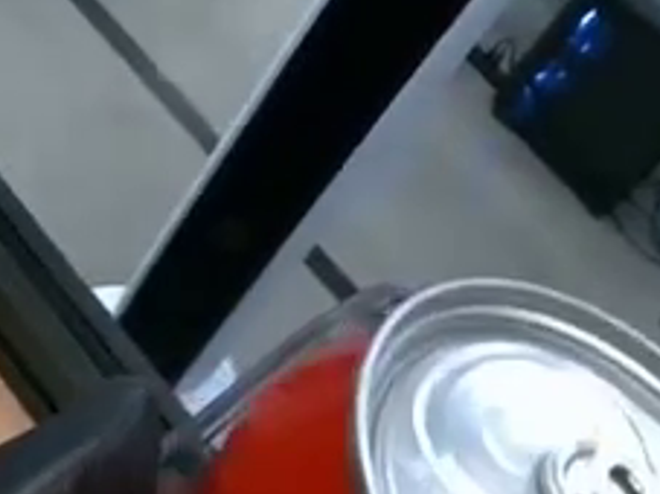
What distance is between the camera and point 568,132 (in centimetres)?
247.2

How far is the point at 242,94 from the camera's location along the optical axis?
74.57 inches

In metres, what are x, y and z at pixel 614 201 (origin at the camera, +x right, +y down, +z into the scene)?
(0.765, -0.120, 2.485)

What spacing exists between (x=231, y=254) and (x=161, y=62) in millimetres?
791

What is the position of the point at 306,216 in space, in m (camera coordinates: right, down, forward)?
(-0.024, -0.034, 1.080)

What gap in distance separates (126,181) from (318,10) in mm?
691

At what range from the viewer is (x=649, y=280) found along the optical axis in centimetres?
242.7

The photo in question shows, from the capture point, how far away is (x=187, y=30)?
1946 mm

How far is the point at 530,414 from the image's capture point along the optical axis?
0.281ft

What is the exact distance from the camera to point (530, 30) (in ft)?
8.580

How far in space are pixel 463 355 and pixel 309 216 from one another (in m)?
1.003

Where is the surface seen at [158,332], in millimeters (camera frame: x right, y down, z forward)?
(-220, 112, 1237)

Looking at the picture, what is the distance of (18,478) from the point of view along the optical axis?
8.1 centimetres

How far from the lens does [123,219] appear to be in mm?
1521

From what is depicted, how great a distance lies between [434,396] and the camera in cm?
8.2

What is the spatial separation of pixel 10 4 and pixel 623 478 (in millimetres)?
1798
